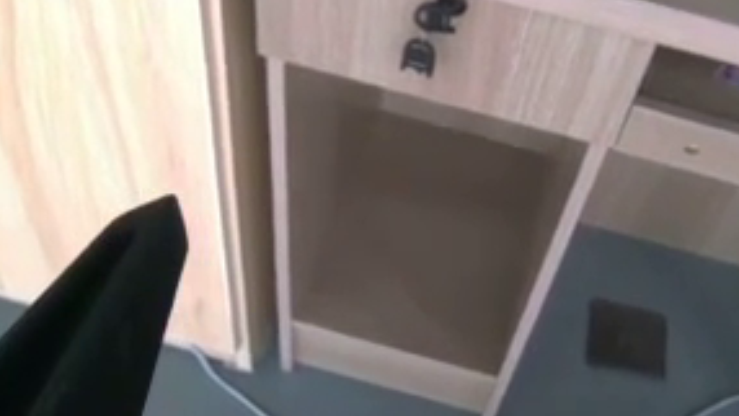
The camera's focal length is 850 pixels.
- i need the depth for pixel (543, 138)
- 1224 mm.
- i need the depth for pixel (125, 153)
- 808 mm.
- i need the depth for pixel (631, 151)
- 660 mm.
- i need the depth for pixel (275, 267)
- 1019 mm.
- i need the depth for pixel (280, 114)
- 761 mm.
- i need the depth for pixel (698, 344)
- 1188 mm.
